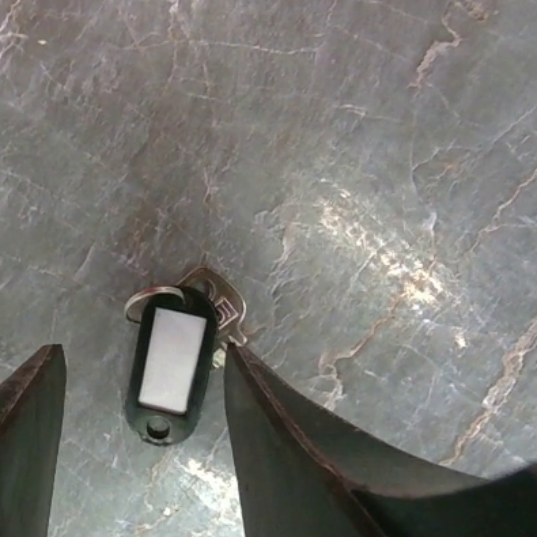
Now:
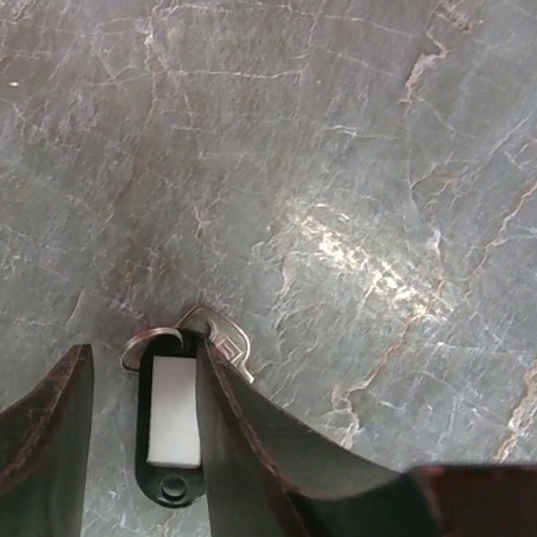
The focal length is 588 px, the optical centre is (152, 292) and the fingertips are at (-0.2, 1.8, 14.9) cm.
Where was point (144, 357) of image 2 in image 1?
[146, 310]
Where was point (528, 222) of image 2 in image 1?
[521, 211]
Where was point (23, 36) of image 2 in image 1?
out of view
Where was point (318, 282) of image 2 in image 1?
[316, 253]
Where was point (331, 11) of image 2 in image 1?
out of view
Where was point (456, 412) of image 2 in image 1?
[434, 386]
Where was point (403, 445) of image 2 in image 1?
[381, 412]
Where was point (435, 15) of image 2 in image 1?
[452, 3]
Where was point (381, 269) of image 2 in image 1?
[376, 246]
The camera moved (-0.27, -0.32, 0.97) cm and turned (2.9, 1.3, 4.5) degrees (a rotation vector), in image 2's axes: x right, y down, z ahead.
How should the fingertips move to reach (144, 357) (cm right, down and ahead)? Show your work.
Match in image 1: (146, 310)
Lens distortion: small
Corrected for the turn = (146, 310) rotated by (-2.9, -1.3, -4.5) degrees = (135, 341)
Parallax in y = 341 - 357 = -16 px
Pixels from centre = 341 - 292 = 49 px
Depth = (focal length × move down - pixels from centre × move ahead) / parallax = (588 × (-0.32) - 49 × 0.97) / (-16) = (-188.16 - 47.53) / (-16) = -235.69 / (-16) = 14.7 cm
Right of the camera = (x - centre x) × depth / focal length = (144 - 152) × 14.7 / 588 = -0.2 cm
Down from the camera = (y - centre y) × depth / focal length = (357 - 292) × 14.7 / 588 = 1.6 cm
Offset = (right, down, depth) - fingertips = (-0.2, 1.6, 14.7) - (-0.2, 1.8, 14.9) = (0.0, -0.2, -0.2) cm
Is that point where the fingertips would close? yes
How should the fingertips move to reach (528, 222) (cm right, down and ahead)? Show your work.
Match in image 1: (521, 211)
Lens distortion: small
Corrected for the turn = (521, 211) rotated by (-2.9, -1.3, -4.5) degrees = (494, 214)
Parallax in x = 494 - 528 = -34 px
Pixels from centre = 494 - 152 = 342 px
Depth = (focal length × move right - pixels from centre × move ahead) / parallax = (588 × (-0.27) - 342 × 0.97) / (-34) = (-158.76 - 331.74) / (-34) = -490.5 / (-34) = 14.4 cm
Right of the camera = (x - centre x) × depth / focal length = (528 - 152) × 14.4 / 588 = 9.2 cm
Down from the camera = (y - centre y) × depth / focal length = (222 - 292) × 14.4 / 588 = -1.7 cm
Offset = (right, down, depth) - fingertips = (9.2, -1.7, 14.4) - (-0.2, 1.8, 14.9) = (9.4, -3.5, -0.5) cm
Is that point where the fingertips would close? no
